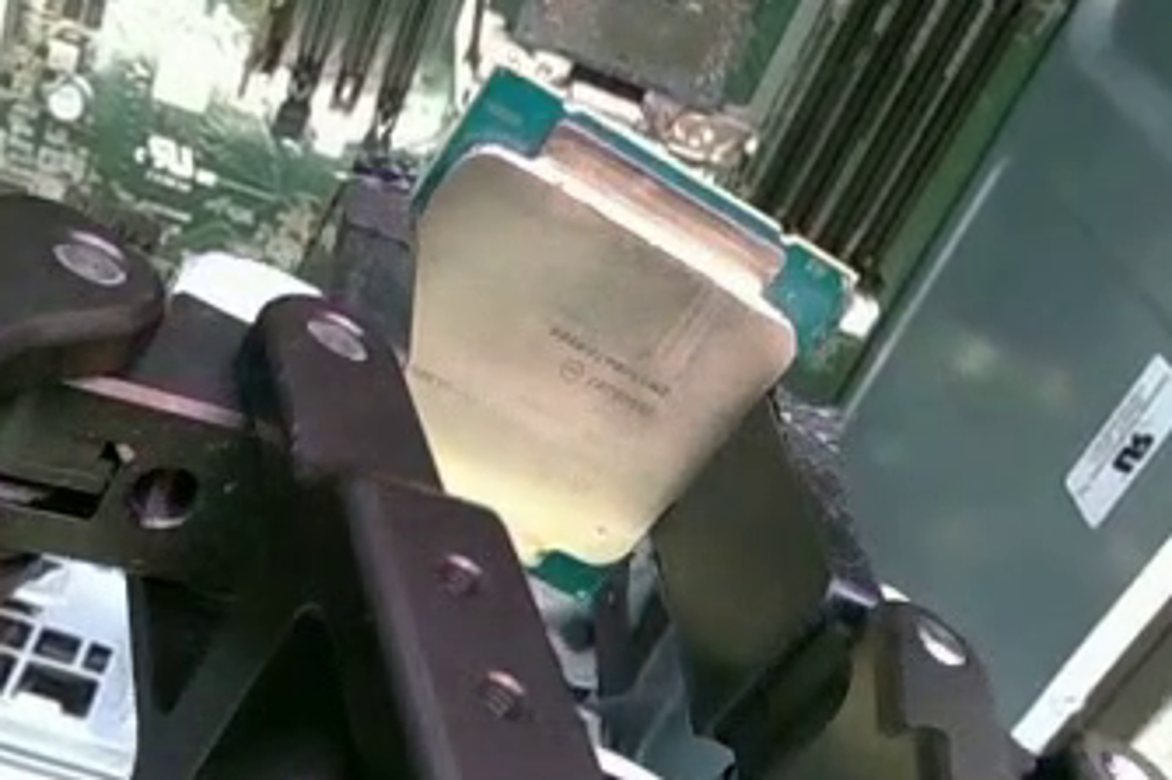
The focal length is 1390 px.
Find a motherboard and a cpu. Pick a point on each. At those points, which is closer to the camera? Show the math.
Motherboard: pixel (127, 29), depth ≈ 32.5 cm
Cpu: pixel (592, 316), depth ≈ 14.4 cm
Compare the depths: 14.4 < 32.5
Closer to the camera: cpu
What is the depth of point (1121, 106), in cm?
28.6
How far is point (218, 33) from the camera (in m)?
0.33
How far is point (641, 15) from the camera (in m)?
0.32
